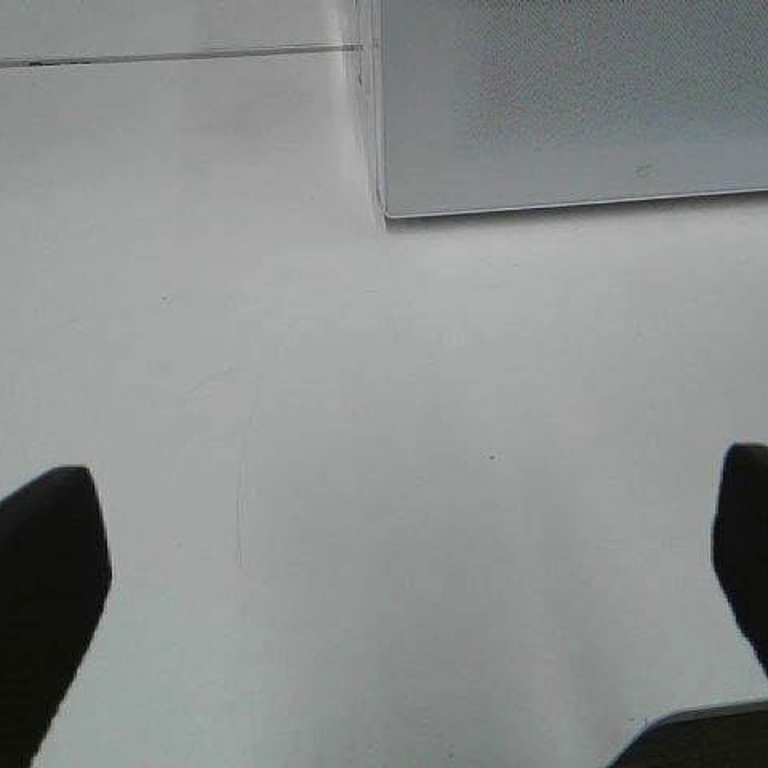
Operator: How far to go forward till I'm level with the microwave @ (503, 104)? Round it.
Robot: 16in
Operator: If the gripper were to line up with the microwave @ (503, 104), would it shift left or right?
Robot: right
